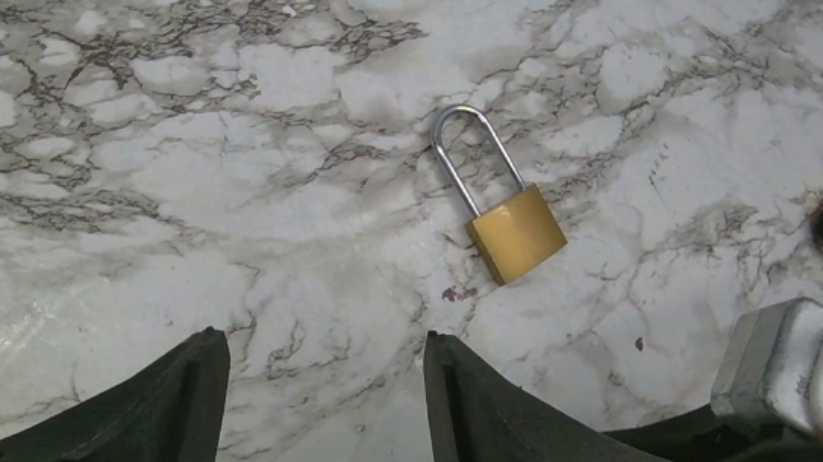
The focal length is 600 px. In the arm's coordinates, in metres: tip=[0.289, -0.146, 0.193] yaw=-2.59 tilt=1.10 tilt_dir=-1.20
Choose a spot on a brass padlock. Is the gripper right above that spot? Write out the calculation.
Brass padlock: pixel (517, 235)
Going straight down, the gripper lands at: (223, 368)
Offset right in the picture ~ 0.174 m
Offset up in the picture ~ 0.083 m
Picture right, in the arm's axes = (cos(yaw), sin(yaw)) = (cos(-2.59), sin(-2.59)) = (-0.852, -0.524)
Picture up, in the arm's axes = (-sin(yaw), cos(yaw)) = (0.524, -0.852)
Move = offset right * picture right + offset up * picture up = 0.174 * (-0.852, -0.524) + 0.083 * (0.524, -0.852) = (-0.105, -0.162) m
Target = tip + move = (0.289, -0.146) + (-0.105, -0.162) = (0.184, -0.308) m
Distance to move = sqrt((-0.105)**2 + (-0.162)**2) = 0.193 m
Lined up (within 0.02 m)? 0.193 >= 0.02, so no
